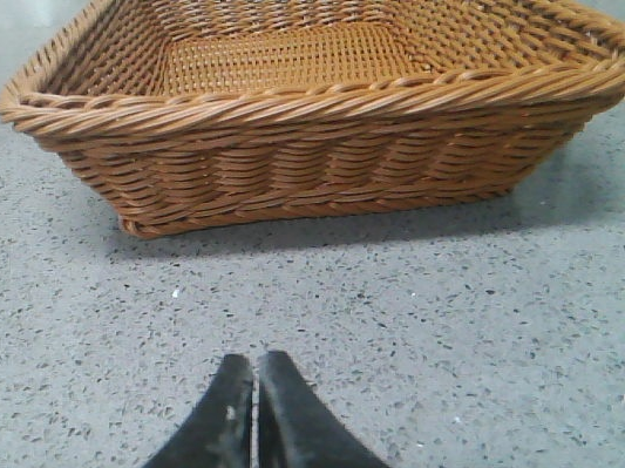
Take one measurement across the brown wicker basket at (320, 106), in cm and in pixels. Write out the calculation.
Physical span ≈ 20.7 cm
Opposite edges: (1, 119), (590, 119)
Span in the image = 590 − 1 = 589 px
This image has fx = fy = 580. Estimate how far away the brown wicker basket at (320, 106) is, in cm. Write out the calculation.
Distance = focal length × physical span ÷ span in the image = 580 × 20.7 ÷ 589 = 20.4 cm
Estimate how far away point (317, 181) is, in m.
0.235
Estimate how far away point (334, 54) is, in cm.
40.6
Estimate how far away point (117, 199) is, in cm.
23.7
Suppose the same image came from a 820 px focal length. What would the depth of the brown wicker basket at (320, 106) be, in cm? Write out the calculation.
Distance = focal length × physical span ÷ span in the image = 820 × 20.7 ÷ 589 = 28.8 cm
